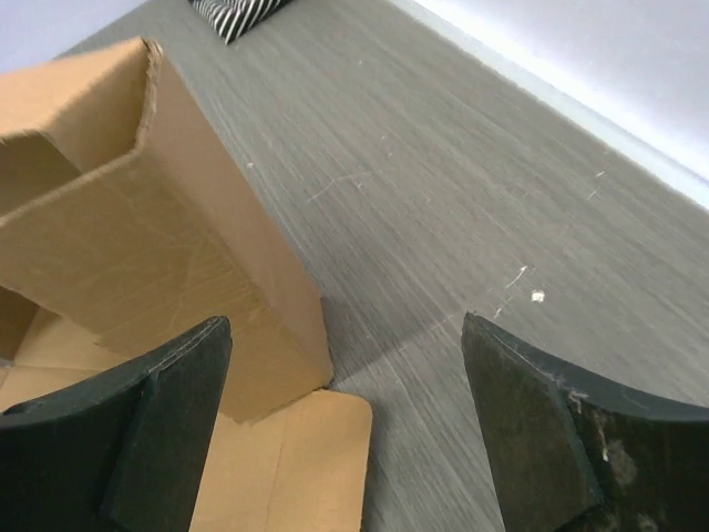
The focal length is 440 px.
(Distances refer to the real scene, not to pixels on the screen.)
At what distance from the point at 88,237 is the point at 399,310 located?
0.183 m

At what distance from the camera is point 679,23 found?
0.232 meters

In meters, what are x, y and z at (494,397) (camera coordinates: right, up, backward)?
(0.040, -0.034, -0.117)

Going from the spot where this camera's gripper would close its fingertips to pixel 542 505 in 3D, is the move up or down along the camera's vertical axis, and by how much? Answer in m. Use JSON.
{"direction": "down", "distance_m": 0.031}

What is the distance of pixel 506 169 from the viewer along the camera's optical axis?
0.301 m

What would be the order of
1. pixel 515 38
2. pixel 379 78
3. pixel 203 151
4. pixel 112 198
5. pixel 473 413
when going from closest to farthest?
pixel 112 198 → pixel 203 151 → pixel 473 413 → pixel 515 38 → pixel 379 78

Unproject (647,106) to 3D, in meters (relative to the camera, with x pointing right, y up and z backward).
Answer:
(0.190, 0.104, -0.274)

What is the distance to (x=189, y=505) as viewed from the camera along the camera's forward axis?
0.369 feet

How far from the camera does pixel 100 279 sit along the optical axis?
0.469 feet

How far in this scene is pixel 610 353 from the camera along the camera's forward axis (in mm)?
224

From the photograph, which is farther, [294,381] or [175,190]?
[294,381]

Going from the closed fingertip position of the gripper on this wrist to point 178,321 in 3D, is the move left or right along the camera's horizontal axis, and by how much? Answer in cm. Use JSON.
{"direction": "left", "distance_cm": 6.5}

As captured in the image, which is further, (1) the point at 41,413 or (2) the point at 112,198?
(2) the point at 112,198

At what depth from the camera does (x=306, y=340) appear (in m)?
0.224

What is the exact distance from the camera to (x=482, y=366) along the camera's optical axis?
0.127 m

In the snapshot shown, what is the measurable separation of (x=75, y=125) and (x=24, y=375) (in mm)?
306

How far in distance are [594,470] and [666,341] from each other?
0.193 meters

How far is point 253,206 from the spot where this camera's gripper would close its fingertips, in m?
0.086

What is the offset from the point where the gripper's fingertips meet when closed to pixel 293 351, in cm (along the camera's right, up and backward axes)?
(-2.5, -2.2, -6.8)

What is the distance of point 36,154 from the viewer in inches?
4.60

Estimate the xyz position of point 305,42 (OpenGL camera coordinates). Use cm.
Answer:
(-4.6, 24.3, -46.0)

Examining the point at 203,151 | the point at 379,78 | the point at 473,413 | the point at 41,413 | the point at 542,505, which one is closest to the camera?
the point at 41,413

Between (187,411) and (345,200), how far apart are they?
241mm

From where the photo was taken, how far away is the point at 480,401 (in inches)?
5.13

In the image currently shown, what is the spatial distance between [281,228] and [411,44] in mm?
222

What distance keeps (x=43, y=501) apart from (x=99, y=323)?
0.349ft

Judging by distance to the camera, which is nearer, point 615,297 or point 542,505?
point 542,505
